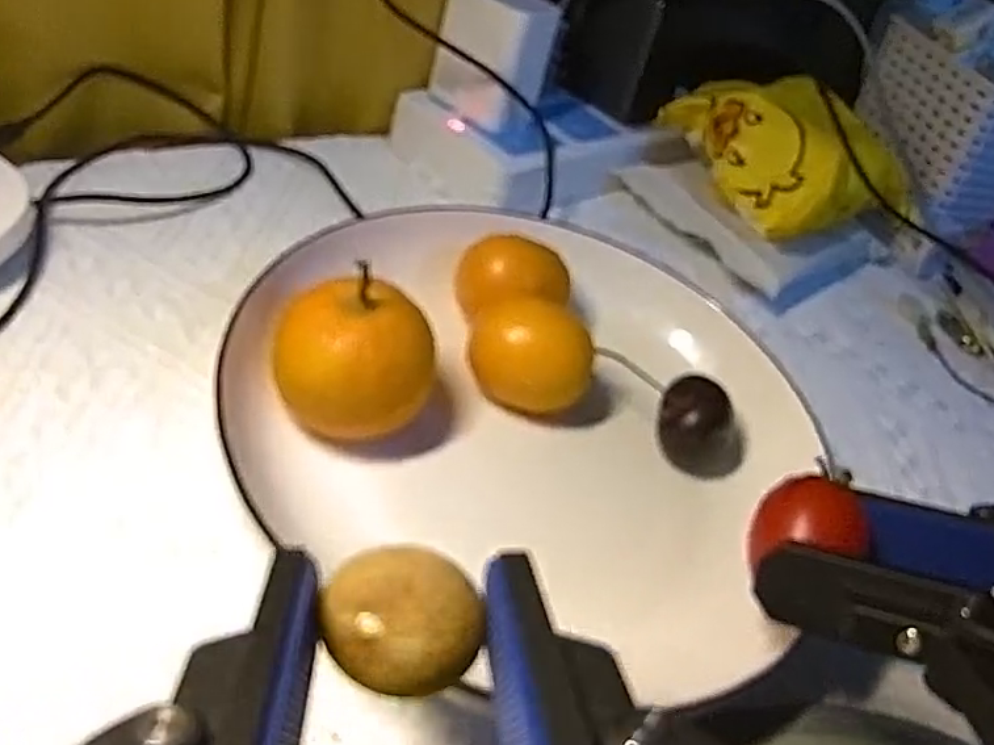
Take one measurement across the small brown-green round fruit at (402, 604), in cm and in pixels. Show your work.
Actual span ~ 2.2 cm
Edge pixels: (402, 545), (402, 698)
Span in the image = 698 - 545 = 153 px
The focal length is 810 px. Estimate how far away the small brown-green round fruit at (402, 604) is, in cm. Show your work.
Depth = focal length * actual span / span in the image = 810 * 2.2 / 153 = 11.6 cm
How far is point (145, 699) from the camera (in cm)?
15.8
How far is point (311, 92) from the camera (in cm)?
33.4
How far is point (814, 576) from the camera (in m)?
0.147
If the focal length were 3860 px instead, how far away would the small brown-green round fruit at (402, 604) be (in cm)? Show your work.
Depth = focal length * actual span / span in the image = 3860 * 2.2 / 153 = 55.5 cm
